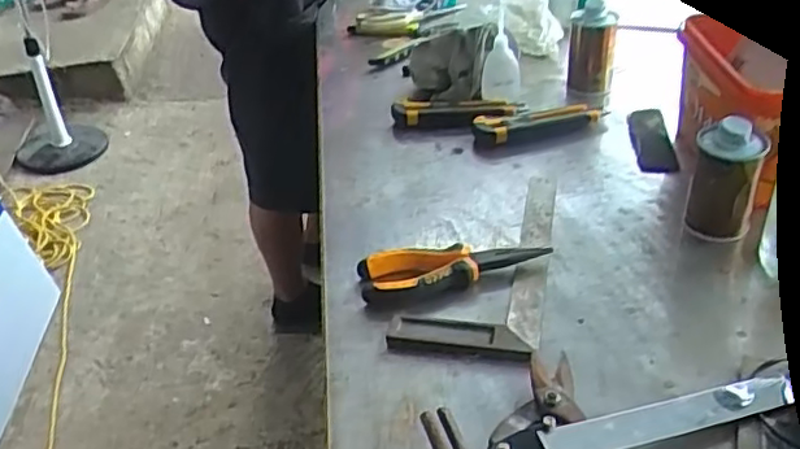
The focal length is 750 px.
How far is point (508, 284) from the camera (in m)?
0.647
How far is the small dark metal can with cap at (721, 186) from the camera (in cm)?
63.7
